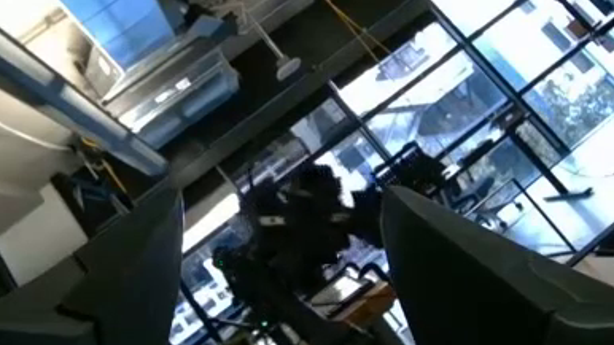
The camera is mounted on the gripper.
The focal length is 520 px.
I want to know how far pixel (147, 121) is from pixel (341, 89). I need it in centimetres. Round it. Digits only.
174
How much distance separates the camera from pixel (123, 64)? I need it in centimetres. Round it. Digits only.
327
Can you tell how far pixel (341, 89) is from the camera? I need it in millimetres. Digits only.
4703
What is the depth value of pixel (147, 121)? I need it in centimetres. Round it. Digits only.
439
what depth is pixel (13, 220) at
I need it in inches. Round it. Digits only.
191
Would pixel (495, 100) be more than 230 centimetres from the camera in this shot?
Yes
